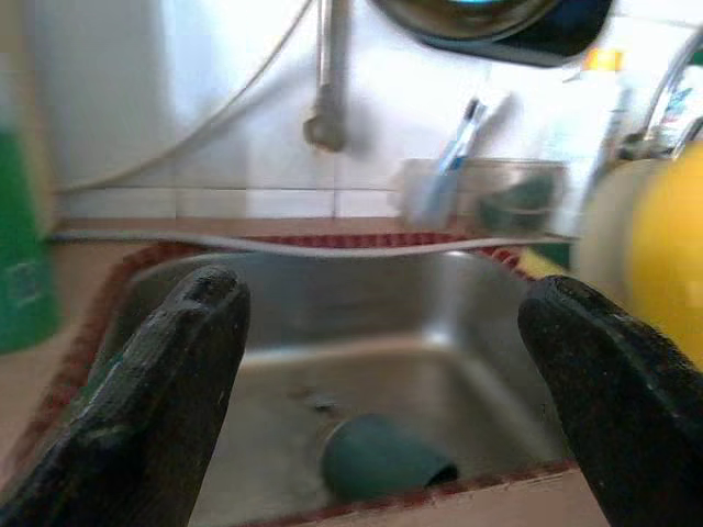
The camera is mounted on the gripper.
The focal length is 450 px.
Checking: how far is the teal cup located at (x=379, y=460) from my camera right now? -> ~35.3 centimetres
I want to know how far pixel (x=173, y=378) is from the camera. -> ~6.3 centimetres
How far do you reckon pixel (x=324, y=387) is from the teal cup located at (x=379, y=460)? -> ~16.5 centimetres
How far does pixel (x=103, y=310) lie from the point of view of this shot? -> ~33.5 centimetres
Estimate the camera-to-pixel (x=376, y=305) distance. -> ~54.0 centimetres
